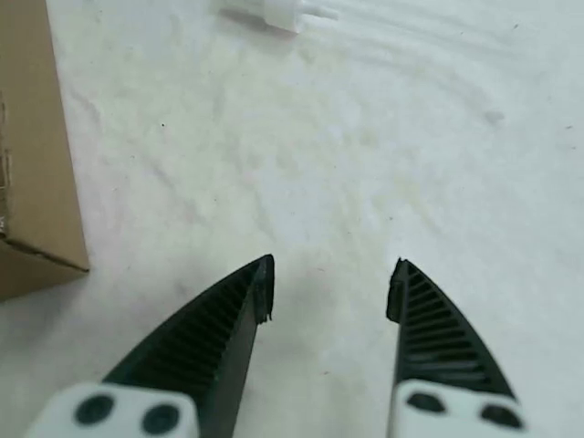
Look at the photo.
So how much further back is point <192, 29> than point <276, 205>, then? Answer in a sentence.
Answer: Point <192, 29> sits 0.039 m further back.
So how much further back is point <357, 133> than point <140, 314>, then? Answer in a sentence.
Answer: Point <357, 133> sits 0.038 m further back.
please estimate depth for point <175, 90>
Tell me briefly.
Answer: Depth: 0.237 m.
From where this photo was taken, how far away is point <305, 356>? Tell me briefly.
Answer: Approximately 0.187 m.
